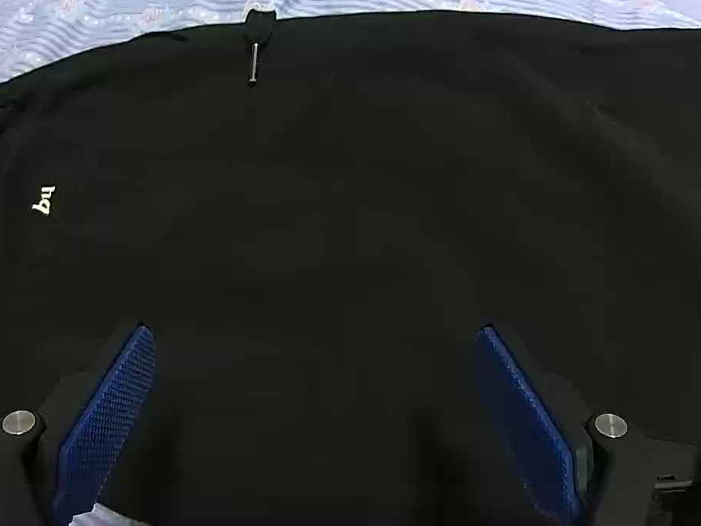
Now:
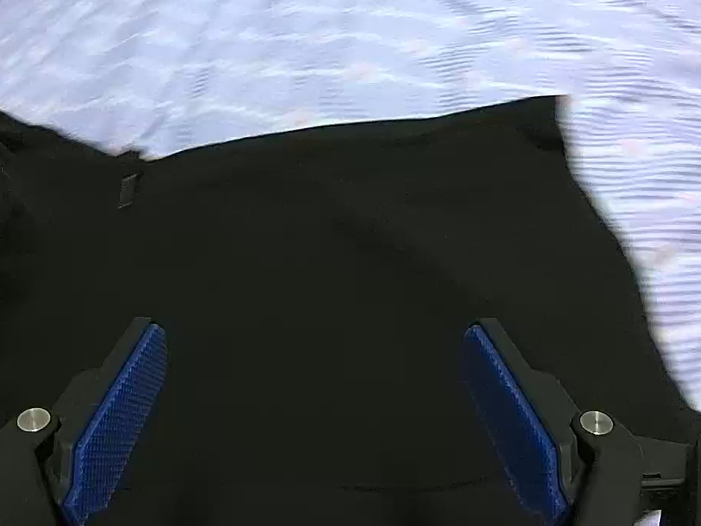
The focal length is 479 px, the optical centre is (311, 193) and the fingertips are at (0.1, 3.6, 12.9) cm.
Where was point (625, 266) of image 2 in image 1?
out of view
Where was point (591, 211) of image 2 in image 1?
out of view
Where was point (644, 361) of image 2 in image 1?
out of view
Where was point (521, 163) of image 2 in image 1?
out of view
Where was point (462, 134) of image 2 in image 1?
[651, 52]
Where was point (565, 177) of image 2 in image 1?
out of view
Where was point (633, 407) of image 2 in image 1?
out of view
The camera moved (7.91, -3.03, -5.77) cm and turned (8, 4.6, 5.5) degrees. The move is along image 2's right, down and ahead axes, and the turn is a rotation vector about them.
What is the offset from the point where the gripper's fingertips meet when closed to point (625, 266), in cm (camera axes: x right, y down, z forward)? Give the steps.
In image 1: out of view, so can't triangulate
Depth by eye ≈ 23.2 cm
Right of the camera ≈ 18.2 cm
Down from the camera ≈ 4.3 cm
From the fingertips = (right, down, depth) − fingertips = (18.2, 4.3, 23.2) − (0.1, 3.6, 12.9) = (18.1, 0.7, 10.3) cm
Would the fingertips close on that exact spot? no
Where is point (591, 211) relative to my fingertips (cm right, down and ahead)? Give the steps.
In image 1: out of view, so can't triangulate
Depth by eye ≈ 25.9 cm
Right of the camera ≈ 17.3 cm
Down from the camera ≈ 1.1 cm
From the fingertips = (right, down, depth) − fingertips = (17.3, 1.1, 25.9) − (0.1, 3.6, 12.9) = (17.2, -2.5, 13.0) cm
Would the fingertips close on that exact spot? no
